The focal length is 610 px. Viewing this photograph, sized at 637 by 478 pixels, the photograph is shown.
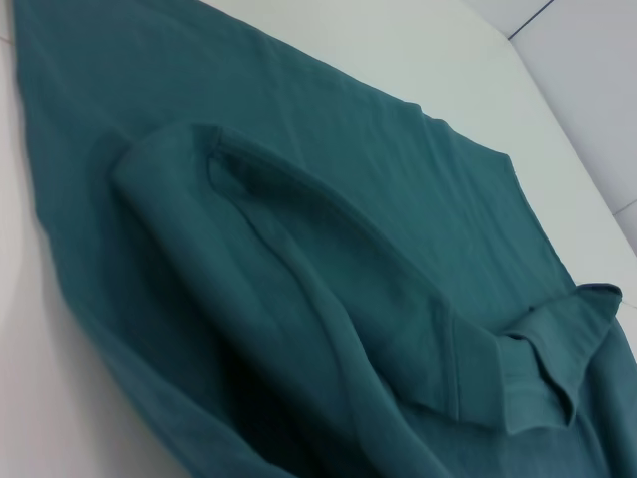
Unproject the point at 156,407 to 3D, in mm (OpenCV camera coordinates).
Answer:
(-58, 60, 218)

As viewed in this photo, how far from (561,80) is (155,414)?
960 millimetres

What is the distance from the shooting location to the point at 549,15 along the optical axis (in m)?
1.030

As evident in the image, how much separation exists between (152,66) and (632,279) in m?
0.655

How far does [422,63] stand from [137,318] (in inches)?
20.83

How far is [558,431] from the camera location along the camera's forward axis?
389 millimetres

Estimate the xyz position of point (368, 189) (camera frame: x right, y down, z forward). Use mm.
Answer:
(34, -34, 422)

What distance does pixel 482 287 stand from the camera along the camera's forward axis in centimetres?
44.4

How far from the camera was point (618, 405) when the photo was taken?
0.444 metres

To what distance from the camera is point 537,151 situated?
797 millimetres

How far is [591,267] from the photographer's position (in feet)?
2.218

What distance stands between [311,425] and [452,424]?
0.110 meters

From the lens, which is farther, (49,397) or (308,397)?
(308,397)

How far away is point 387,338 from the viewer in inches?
12.37

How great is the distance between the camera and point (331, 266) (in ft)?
1.044

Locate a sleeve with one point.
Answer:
[331,299]

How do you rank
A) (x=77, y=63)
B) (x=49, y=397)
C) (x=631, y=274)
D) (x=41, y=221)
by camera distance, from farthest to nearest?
1. (x=631, y=274)
2. (x=77, y=63)
3. (x=41, y=221)
4. (x=49, y=397)

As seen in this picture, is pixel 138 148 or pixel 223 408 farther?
pixel 138 148
